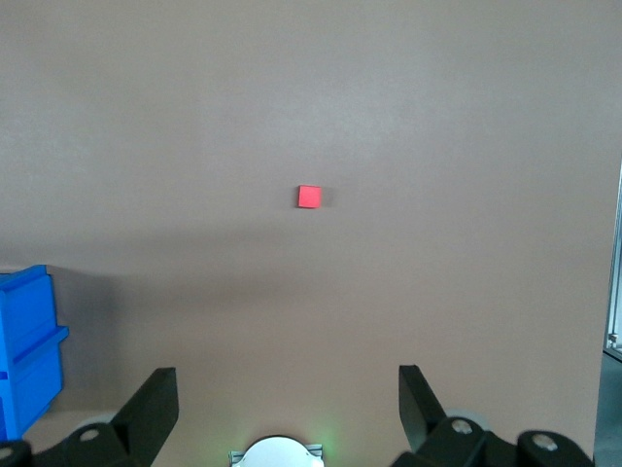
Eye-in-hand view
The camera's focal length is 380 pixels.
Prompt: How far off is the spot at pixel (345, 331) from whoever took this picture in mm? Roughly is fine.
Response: About 722 millimetres

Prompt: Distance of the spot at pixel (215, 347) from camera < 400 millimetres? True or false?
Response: False

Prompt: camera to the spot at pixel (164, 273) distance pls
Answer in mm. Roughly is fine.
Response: About 679 millimetres

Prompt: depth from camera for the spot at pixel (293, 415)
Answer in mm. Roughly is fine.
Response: About 749 millimetres

